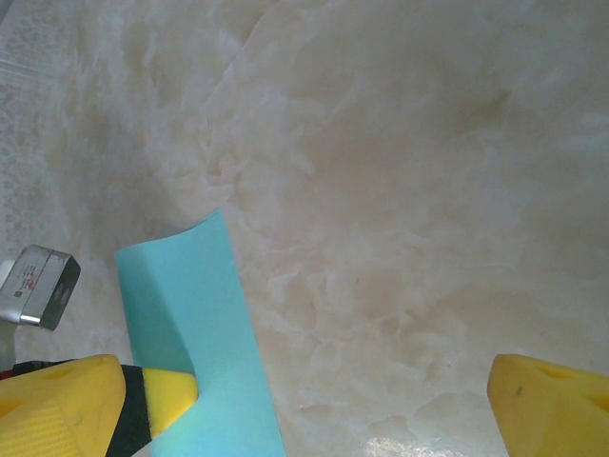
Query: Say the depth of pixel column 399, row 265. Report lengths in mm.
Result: Approximately 153 millimeters.
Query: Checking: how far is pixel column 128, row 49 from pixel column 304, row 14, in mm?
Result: Approximately 184 millimeters.
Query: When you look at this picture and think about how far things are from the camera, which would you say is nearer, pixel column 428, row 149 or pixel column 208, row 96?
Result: Pixel column 428, row 149.
